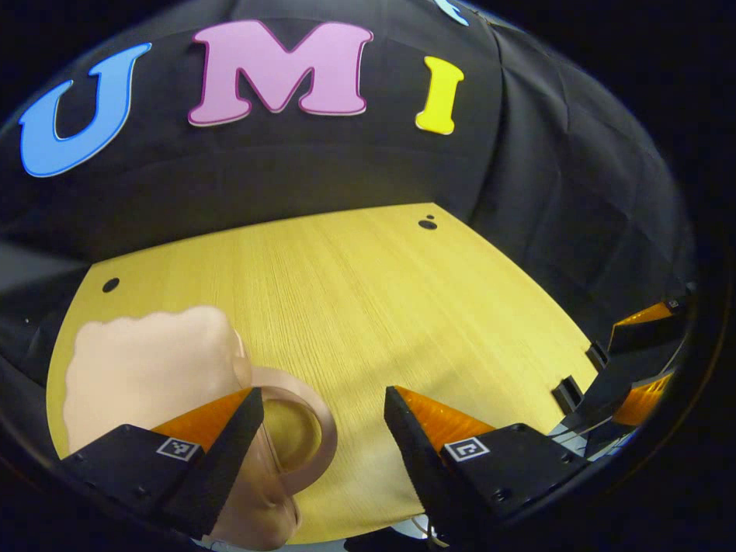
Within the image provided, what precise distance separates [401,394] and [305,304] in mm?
286

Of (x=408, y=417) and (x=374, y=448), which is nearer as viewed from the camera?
(x=408, y=417)

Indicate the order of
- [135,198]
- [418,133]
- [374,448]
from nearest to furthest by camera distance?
[374,448]
[135,198]
[418,133]

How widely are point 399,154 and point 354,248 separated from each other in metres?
0.292

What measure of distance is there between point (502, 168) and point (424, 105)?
0.425 m

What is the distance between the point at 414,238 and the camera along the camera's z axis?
59.3 cm

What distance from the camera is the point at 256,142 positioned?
0.381 metres

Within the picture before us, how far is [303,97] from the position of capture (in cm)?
34.1

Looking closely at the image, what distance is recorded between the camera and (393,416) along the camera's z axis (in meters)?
0.120

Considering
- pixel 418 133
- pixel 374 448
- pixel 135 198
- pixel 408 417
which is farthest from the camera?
pixel 418 133

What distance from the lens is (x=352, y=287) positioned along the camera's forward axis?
43.5 centimetres

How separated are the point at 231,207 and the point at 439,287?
0.476m

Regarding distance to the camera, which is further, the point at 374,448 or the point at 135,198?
the point at 135,198

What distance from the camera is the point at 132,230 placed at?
0.367 metres

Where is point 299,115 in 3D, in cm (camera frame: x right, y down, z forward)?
(-11.5, -34.9, 37.1)

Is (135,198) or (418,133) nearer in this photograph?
(135,198)

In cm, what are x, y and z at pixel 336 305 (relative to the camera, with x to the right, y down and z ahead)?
(-5.0, 5.3, 39.6)

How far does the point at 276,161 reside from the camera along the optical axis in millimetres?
436

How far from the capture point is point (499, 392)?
0.296 m

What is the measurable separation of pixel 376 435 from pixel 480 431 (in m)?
0.209

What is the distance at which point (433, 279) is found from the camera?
0.485 meters

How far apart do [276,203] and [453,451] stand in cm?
57.6

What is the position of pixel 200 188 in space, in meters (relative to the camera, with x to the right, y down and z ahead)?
(-0.332, -0.210, 0.400)
